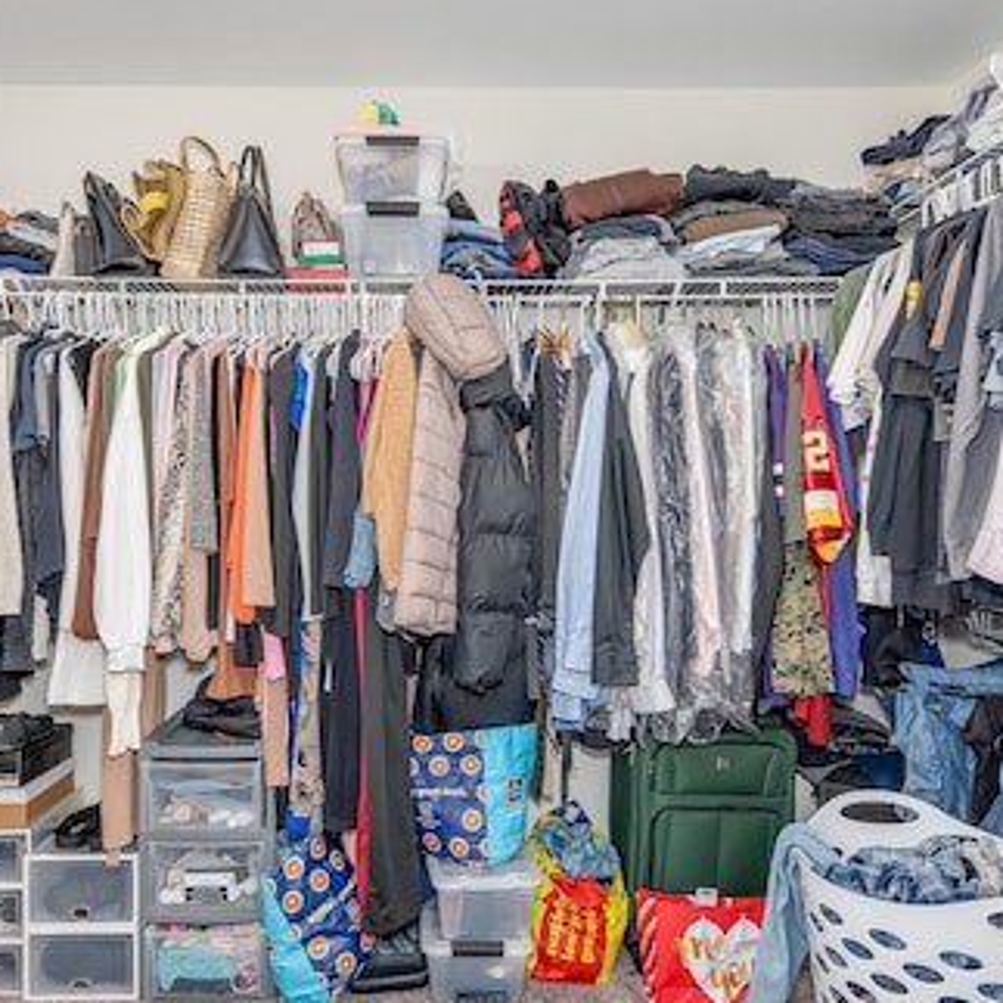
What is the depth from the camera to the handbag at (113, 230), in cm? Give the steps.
Edges: (95, 173), (95, 276)
True size across the view: about 29.1 cm
Size in the image = 276 - 173 = 103 px
Focal length: about 840 px
Distance = focal length * true size / size in the image = 840 * 29.1 / 103 = 237.3 cm
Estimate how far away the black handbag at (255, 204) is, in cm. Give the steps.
Edges: (251, 145), (250, 279)
True size across the view: about 37.1 cm
Size in the image = sqrt((251 - 250)^2 + (279 - 145)^2) = 134 px
Distance = focal length * true size / size in the image = 840 * 37.1 / 134 = 232.6 cm
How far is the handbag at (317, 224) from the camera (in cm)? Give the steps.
Edges: (307, 191), (307, 267)
True size across the view: about 22.3 cm
Size in the image = 267 - 191 = 76 px
Distance = focal length * true size / size in the image = 840 * 22.3 / 76 = 246.5 cm
